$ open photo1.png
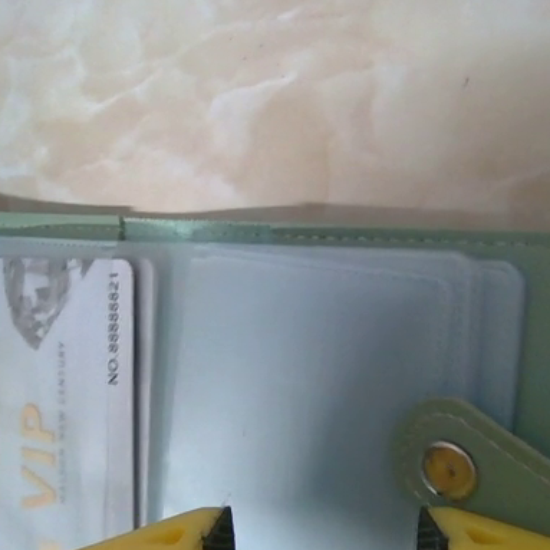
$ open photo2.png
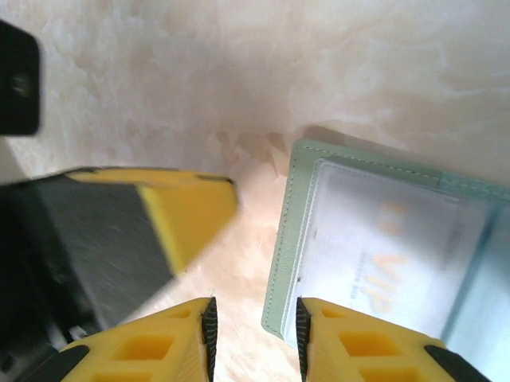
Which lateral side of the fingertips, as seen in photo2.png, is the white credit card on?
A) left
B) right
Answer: B) right
